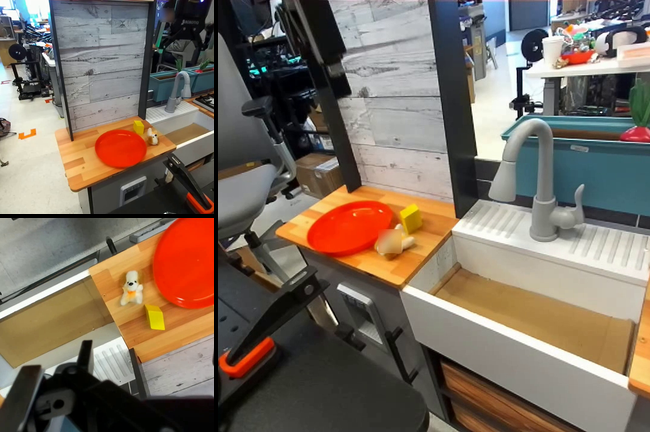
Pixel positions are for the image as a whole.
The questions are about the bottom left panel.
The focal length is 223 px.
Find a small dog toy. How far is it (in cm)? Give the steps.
Location: (132, 288)
Endpoints: (131, 270), (131, 302)
Span in the image = 302 - 270 = 32 px
True span ≈ 5.9 cm
Depth = focal length * true span / span in the image = 223 * 5.9 / 32 = 41.1 cm
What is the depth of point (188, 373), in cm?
39.2
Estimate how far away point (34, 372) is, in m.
0.108
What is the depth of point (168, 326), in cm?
46.8
